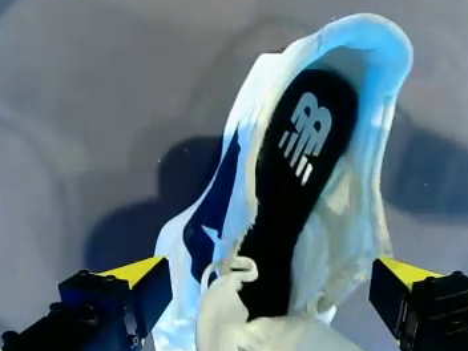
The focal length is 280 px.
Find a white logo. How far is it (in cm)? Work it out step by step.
Location: (311, 118)
Edge pixels: (291, 131), (321, 145)
Apparent size = sqrt((321 - 291)^2 + (145 - 131)^2) = 33 px
Physical size: about 2.2 cm
Depth = focal length * physical size / apparent size = 280 * 2.2 / 33 = 18.7 cm
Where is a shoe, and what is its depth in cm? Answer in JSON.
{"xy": [287, 228], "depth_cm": 18.1}
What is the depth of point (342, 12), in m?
0.245
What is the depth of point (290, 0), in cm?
22.9
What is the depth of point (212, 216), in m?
0.151
